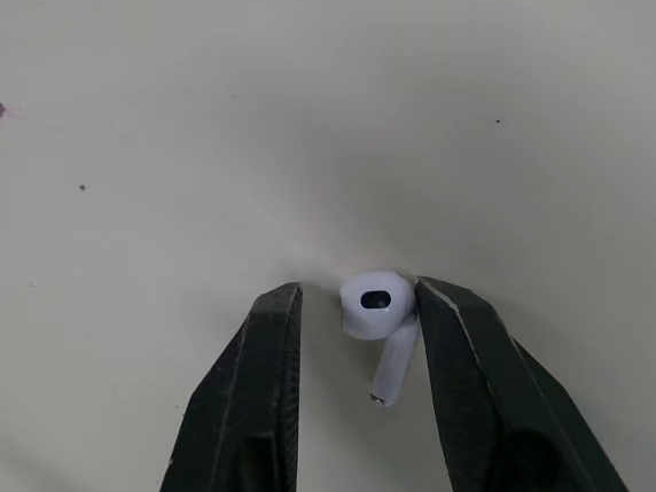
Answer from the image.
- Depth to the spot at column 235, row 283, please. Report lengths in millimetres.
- Roughly 114 millimetres.
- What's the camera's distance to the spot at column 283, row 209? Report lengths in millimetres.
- I'd say 112 millimetres.
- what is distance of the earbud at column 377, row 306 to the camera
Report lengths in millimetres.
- The earbud at column 377, row 306 sits about 104 millimetres away.
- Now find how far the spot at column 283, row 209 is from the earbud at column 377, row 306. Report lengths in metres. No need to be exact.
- I'd say 0.03 metres.
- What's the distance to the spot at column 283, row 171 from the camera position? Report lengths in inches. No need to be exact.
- Maybe 4 inches.
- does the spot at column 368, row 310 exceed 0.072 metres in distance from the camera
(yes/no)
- yes
